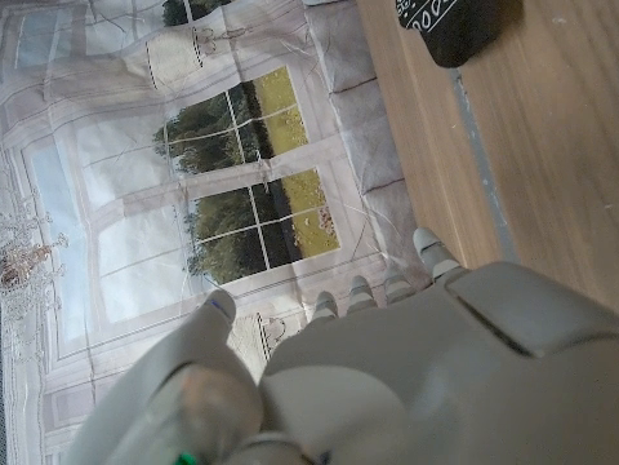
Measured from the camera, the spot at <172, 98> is 0.589 m away.
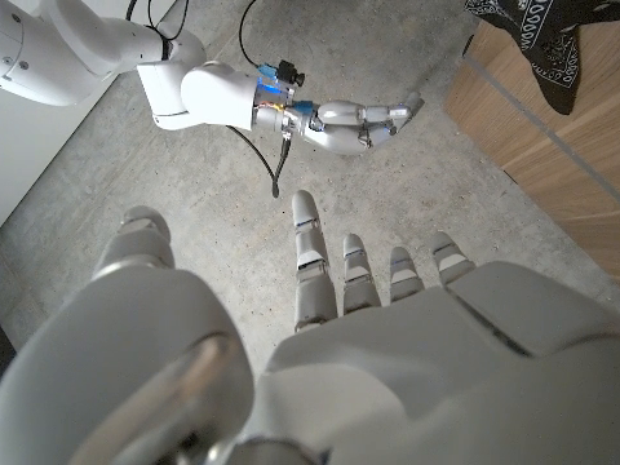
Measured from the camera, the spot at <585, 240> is 0.644 m away.
